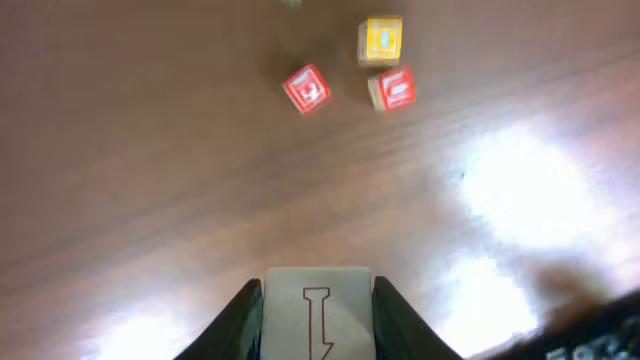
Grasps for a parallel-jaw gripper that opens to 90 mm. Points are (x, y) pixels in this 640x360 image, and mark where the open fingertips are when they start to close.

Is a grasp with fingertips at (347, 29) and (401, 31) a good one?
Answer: Yes

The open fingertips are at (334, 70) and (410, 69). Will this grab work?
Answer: No

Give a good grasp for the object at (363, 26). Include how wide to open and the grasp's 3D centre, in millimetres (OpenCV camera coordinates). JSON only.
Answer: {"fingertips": [[345, 43], [402, 45]], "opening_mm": 54, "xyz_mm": [49, -124, 295]}

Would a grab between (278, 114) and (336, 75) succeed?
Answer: Yes

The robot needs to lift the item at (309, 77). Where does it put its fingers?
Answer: [[280, 105], [327, 72]]

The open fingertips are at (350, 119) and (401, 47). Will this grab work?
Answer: No

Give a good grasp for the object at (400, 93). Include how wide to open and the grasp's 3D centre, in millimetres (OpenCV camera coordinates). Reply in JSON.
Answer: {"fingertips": [[360, 121], [413, 56]], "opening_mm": 78, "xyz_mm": [62, -87, 308]}

